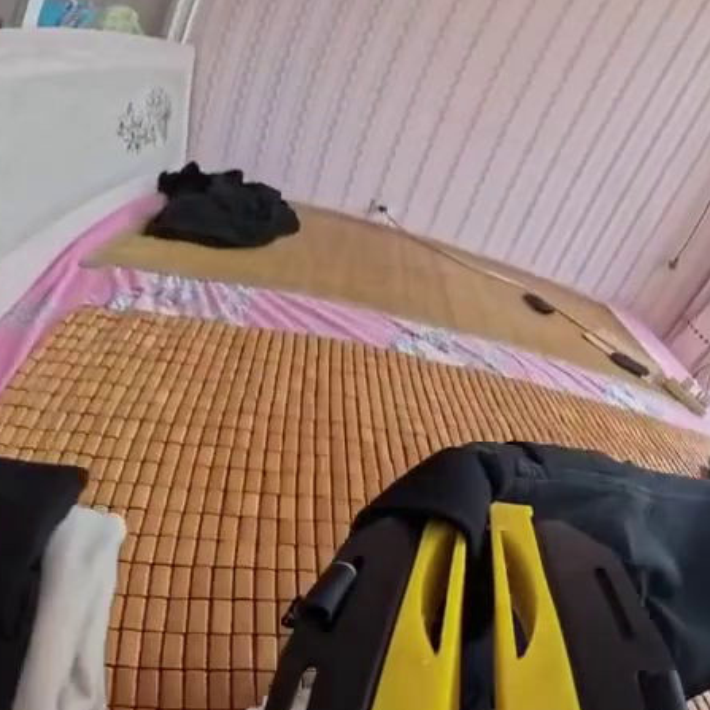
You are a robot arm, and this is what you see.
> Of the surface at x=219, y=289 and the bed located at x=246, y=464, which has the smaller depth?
That's the bed located at x=246, y=464.
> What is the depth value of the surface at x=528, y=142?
6.0 ft.
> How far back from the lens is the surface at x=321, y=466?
Roughly 2.2 ft.
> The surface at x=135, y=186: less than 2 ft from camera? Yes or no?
No
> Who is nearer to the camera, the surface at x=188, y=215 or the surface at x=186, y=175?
It's the surface at x=188, y=215.
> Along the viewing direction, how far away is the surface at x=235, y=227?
Roughly 4.7 ft from the viewpoint.
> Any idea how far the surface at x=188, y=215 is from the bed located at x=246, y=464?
I'd say 3.3 ft.
